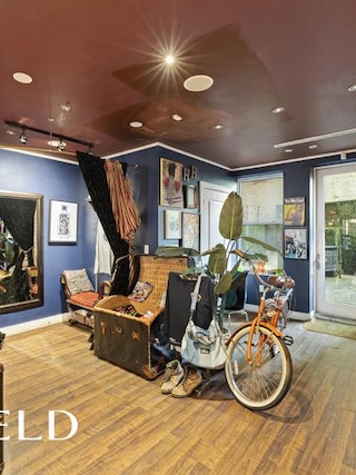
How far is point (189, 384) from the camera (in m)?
2.51
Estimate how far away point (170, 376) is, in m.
2.62
